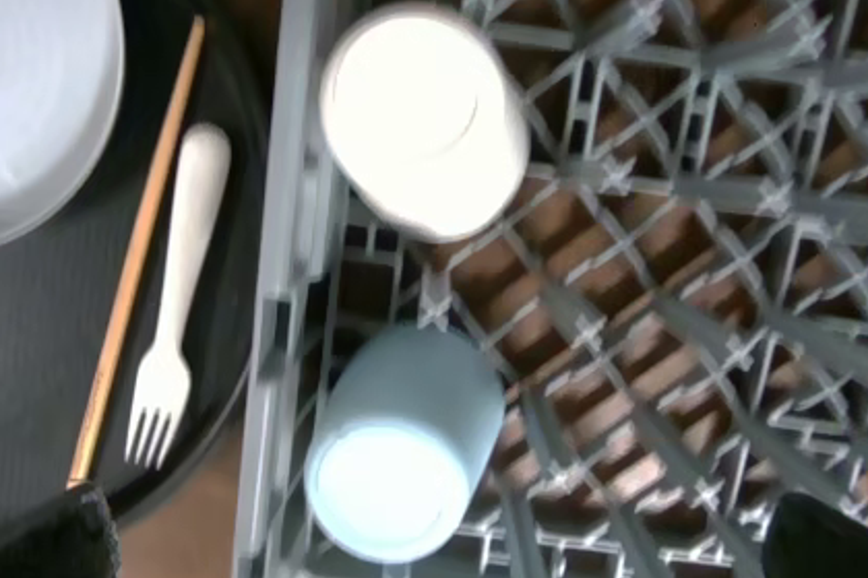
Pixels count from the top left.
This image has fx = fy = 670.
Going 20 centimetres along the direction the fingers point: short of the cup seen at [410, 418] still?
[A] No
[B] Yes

[A]

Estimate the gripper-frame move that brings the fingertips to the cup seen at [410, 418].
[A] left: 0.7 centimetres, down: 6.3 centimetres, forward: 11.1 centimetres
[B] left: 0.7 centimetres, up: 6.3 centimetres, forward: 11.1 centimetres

[A]

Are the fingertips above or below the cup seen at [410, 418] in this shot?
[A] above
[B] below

[B]

